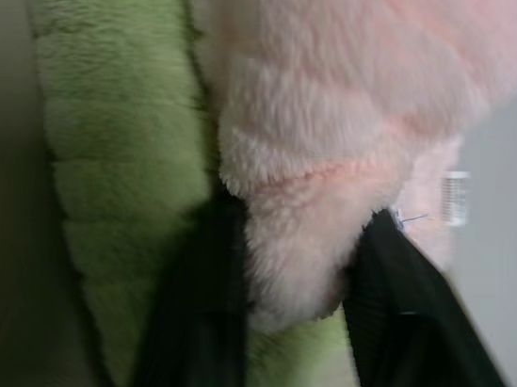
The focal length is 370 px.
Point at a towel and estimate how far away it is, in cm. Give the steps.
Position in the image: (127, 125)
Opposite edges: (53, 167), (209, 143)
Span in pixels = √((209 - 53)² + (167 - 143)²) = 158 px
True span ≈ 3.3 cm
Distance from the camera = focal length · true span / span in pixels = 370 · 3.3 / 158 = 7.7 cm
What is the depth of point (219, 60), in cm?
7.6
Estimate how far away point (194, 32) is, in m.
0.079
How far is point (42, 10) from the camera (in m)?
0.074
